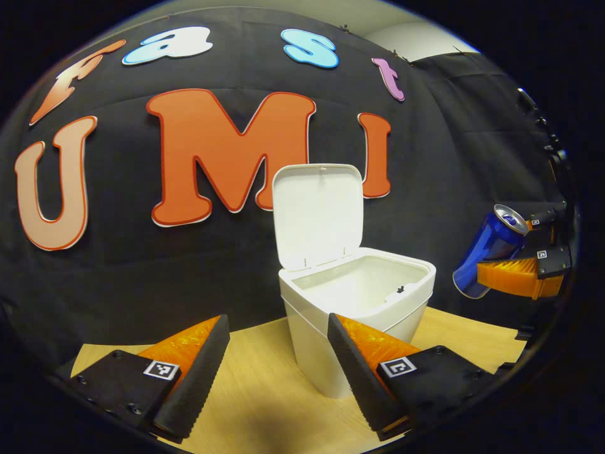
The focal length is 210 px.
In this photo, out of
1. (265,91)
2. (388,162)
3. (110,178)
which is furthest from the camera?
(388,162)

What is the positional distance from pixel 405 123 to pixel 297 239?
2.412 feet

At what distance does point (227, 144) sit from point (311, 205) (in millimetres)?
214

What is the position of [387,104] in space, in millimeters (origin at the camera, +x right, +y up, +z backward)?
(338, 516, -583)

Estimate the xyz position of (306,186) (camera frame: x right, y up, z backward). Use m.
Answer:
(0.008, 0.082, -0.358)

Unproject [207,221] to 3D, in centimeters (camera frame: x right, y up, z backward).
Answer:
(-19.0, 1.4, -37.2)

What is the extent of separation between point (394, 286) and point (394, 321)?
14.8cm

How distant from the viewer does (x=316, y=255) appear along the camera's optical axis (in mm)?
383

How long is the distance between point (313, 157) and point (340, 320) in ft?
1.40

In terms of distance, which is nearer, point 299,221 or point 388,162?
point 299,221

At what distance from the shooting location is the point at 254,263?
0.45 meters

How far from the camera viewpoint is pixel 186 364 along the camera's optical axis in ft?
0.21

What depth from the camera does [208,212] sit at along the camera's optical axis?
1.200 ft

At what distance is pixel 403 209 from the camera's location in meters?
0.69

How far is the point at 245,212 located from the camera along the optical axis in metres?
0.41

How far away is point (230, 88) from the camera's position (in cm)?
30.8

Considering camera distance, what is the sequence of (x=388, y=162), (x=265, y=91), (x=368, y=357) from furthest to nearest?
1. (x=388, y=162)
2. (x=265, y=91)
3. (x=368, y=357)

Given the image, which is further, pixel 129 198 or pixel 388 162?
pixel 388 162

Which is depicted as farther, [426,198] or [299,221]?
[426,198]

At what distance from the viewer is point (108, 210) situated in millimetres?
246

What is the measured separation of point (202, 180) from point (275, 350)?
0.48m

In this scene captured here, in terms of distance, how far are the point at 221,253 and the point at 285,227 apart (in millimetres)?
166

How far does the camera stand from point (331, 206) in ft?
1.28
